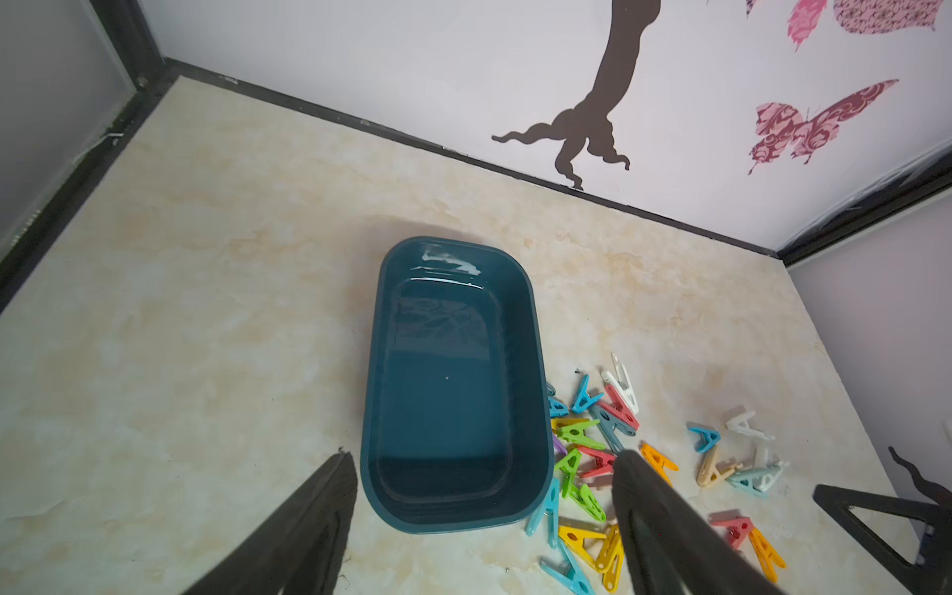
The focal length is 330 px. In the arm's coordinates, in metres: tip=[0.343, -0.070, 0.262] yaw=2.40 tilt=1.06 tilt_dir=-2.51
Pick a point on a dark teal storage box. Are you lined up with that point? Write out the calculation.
Dark teal storage box: pixel (457, 430)
Going straight down, the gripper lands at: (390, 497)
Gap right in the picture ≈ 0.060 m
Gap up in the picture ≈ 0.055 m
Picture right, in the arm's axes = (cos(yaw), sin(yaw)) = (cos(2.40), sin(2.40)) = (-0.737, 0.675)
Picture up, in the arm's axes = (-sin(yaw), cos(yaw)) = (-0.675, -0.737)
Move = gap right · picture right + gap up · picture up = 0.060 · (-0.737, 0.675) + 0.055 · (-0.675, -0.737) = (-0.081, 0.000) m
Target = tip + move = (0.343, -0.070) + (-0.081, 0.000) = (0.262, -0.070) m
Distance to move = √((-0.081)² + 0.000²) = 0.081 m
Lined up (within 0.02 m)? 0.081 ≥ 0.02, so no
